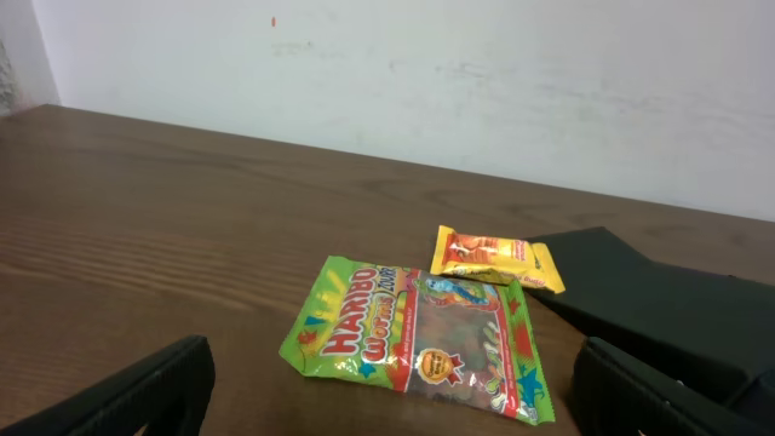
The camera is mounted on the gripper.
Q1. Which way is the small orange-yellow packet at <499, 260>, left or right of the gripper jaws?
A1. right

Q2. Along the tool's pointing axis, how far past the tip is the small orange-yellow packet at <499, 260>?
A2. about 25.1 centimeters

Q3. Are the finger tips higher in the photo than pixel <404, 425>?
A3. yes

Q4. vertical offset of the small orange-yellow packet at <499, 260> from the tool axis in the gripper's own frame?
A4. down: 13.0 centimeters

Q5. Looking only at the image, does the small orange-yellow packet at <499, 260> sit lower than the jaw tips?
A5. no

